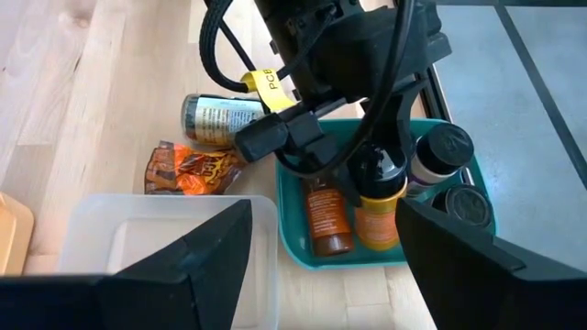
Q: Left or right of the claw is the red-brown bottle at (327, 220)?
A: right
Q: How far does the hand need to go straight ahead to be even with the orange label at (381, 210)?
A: 12.4 cm
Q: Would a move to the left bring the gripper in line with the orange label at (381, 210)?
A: nope
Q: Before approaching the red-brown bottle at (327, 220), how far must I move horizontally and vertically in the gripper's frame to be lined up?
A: right by 2.6 cm; down by 10.6 cm
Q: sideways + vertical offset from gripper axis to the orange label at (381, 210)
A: right by 6.3 cm; down by 6.8 cm
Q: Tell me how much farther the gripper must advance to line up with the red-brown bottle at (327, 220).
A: 17.1 cm
